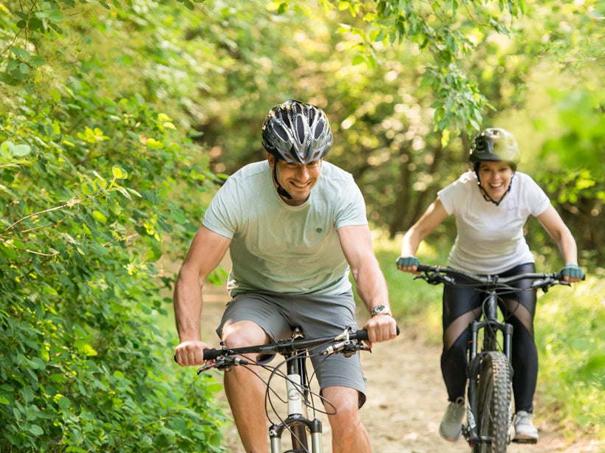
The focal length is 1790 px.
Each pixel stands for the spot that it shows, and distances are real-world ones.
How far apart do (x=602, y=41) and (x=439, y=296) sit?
1278cm

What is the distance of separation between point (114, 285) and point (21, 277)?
3.97 ft

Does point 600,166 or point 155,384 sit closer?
point 600,166

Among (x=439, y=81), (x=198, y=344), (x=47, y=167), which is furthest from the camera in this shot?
(x=439, y=81)

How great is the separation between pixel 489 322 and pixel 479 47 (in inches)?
462

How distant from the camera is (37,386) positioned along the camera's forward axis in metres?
8.95

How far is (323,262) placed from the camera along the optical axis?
810 cm

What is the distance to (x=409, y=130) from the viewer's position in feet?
122

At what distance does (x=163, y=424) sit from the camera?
10323mm

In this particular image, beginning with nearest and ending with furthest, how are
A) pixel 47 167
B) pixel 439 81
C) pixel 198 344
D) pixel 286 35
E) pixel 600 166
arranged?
pixel 600 166
pixel 198 344
pixel 47 167
pixel 439 81
pixel 286 35

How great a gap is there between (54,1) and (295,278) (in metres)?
1.69

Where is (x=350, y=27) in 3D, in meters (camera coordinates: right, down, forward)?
(0.33, -1.37, 12.35)

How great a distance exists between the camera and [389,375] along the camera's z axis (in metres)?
20.3

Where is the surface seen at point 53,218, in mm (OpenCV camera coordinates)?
(-1212, -41, 8735)

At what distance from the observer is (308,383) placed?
713cm

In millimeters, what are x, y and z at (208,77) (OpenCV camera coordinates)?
(-1598, -2548, 30570)

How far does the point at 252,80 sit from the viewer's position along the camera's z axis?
38.5 m

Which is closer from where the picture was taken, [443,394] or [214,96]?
[443,394]

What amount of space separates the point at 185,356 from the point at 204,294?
87.6 ft

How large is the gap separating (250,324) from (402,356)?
588 inches

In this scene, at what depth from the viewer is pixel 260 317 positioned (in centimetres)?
773

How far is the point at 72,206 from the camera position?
8789 millimetres

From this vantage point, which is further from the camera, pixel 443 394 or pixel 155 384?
pixel 443 394
